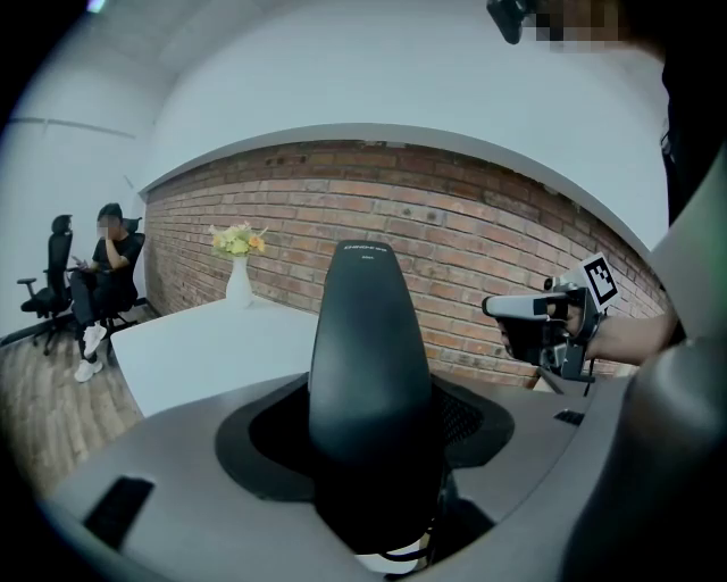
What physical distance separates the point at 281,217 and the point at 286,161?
24.7 centimetres

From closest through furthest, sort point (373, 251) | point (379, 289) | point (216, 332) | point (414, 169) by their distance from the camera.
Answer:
point (379, 289) < point (373, 251) < point (216, 332) < point (414, 169)

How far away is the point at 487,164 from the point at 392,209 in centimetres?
38.5

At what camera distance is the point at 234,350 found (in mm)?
364

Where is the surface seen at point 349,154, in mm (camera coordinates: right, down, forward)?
(-56, -503, 535)

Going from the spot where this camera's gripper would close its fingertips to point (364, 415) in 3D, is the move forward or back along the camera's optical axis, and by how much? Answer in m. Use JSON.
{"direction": "back", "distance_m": 0.039}

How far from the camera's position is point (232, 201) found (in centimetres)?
68.2

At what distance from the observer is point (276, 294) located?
0.703 m

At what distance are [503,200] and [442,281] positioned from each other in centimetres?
36.2

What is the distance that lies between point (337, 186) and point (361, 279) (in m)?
0.591

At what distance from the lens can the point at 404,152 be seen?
49.5cm

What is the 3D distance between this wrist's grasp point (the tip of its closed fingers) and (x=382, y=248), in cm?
9.7

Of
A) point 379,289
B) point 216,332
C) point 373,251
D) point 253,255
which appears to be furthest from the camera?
point 253,255

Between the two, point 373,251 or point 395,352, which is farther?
point 373,251

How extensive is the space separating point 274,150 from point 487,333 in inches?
45.72

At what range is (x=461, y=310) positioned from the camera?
1.813 feet

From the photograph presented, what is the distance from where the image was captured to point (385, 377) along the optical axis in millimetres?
82

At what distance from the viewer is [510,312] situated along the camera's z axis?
0.169 meters

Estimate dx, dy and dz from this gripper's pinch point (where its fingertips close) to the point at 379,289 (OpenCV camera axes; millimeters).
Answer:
(2, -54, 5)

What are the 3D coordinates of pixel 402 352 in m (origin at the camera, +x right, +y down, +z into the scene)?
(0.021, 0.035, 0.091)

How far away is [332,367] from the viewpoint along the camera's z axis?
0.278ft

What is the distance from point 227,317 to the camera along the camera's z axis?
492 millimetres

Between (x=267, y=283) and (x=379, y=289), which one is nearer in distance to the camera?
(x=379, y=289)

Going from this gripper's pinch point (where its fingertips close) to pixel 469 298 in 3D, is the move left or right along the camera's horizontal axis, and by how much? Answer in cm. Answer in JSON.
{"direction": "right", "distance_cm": 35.6}

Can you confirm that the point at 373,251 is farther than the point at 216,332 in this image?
No

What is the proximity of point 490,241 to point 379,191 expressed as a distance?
413mm

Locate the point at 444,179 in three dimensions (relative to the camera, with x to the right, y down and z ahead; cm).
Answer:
(26.9, -37.3, 48.7)
